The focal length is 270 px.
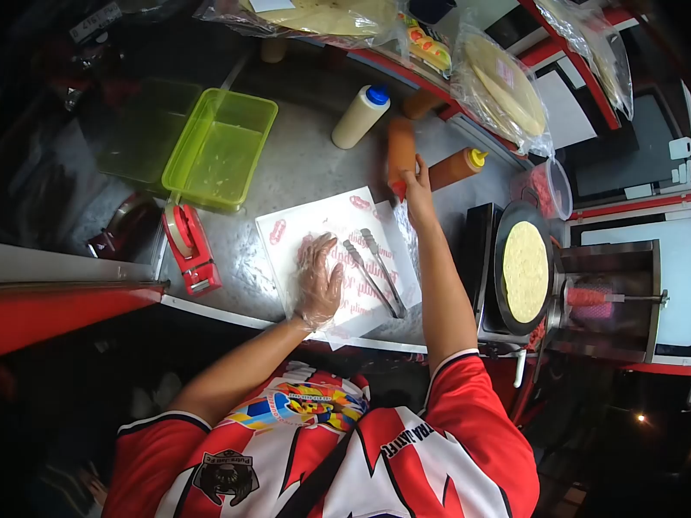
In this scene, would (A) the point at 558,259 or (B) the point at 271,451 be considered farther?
(A) the point at 558,259

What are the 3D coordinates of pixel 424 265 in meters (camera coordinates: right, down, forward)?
(0.147, 0.011, 0.475)

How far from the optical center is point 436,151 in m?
0.663

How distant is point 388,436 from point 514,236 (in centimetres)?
53.7

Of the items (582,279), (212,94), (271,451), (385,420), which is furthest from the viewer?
(582,279)

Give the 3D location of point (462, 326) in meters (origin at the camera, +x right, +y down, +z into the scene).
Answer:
(0.198, 0.113, 0.406)

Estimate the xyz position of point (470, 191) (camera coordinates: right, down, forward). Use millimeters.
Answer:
(375, -201, 717)

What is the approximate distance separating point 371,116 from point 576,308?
102.3 cm

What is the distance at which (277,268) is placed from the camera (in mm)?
496

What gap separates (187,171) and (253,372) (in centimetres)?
38.5

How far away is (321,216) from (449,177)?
299 mm

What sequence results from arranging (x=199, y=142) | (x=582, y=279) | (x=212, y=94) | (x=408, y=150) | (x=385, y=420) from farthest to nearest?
(x=582, y=279), (x=408, y=150), (x=199, y=142), (x=212, y=94), (x=385, y=420)

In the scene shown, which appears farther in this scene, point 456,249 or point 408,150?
point 456,249

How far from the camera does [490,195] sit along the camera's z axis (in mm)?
756

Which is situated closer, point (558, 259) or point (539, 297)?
point (539, 297)

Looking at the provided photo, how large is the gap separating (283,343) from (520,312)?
0.556 m

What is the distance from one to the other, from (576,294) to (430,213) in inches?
28.67

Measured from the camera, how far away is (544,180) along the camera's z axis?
0.713 m

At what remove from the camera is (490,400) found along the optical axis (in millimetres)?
281

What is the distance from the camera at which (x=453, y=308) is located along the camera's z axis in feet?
1.373

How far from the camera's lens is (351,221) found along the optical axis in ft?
1.813

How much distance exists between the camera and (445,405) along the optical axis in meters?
0.298

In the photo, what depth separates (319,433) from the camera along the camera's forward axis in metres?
0.262
